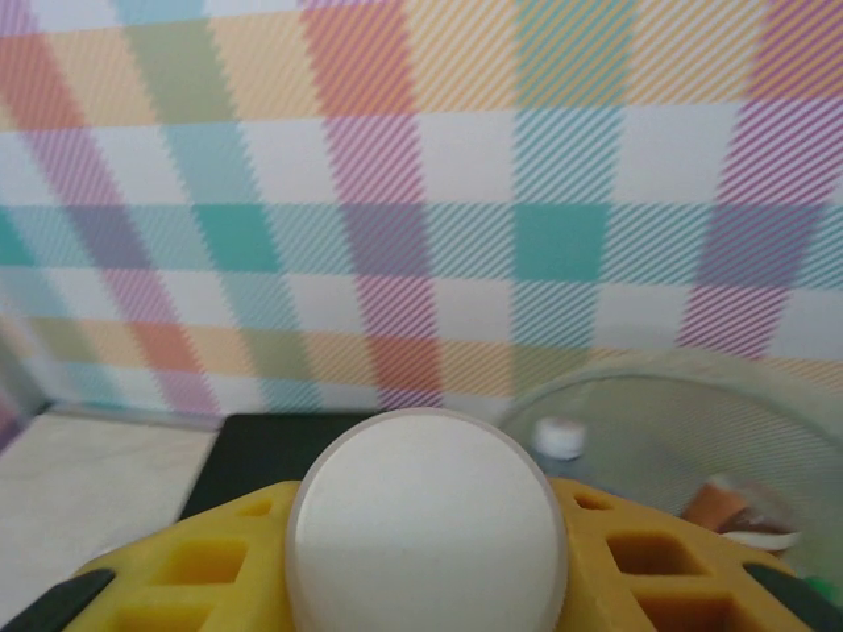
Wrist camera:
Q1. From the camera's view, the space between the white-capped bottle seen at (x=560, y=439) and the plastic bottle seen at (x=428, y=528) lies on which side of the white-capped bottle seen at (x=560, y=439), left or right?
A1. Left

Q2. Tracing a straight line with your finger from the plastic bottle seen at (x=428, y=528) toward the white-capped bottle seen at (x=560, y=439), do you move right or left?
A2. Right

